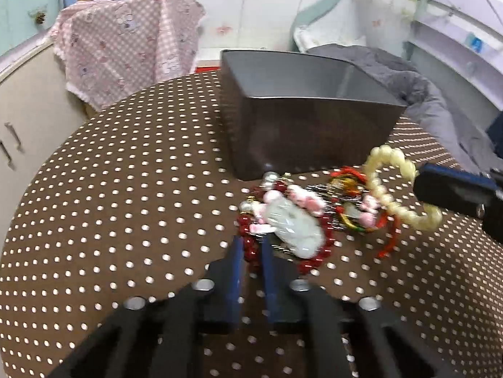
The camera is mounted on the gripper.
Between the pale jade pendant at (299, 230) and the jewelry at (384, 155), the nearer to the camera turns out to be the jewelry.
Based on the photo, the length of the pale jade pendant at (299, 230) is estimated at 4.2 cm.
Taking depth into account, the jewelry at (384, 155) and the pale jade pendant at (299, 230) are 6.6 cm apart.
